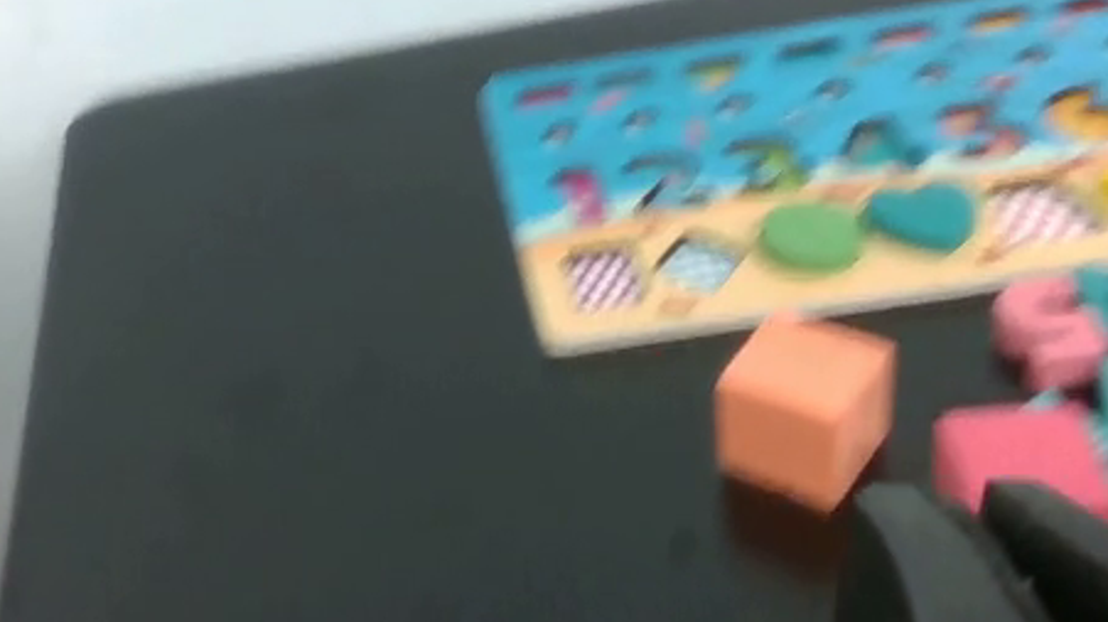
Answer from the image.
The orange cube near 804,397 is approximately 50 mm in width.
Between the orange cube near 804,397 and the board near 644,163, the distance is 180 mm.
